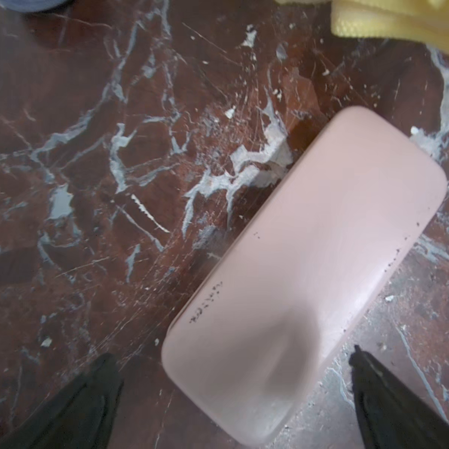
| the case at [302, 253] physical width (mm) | 67 |
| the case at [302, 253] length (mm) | 160 |
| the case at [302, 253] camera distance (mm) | 122 |
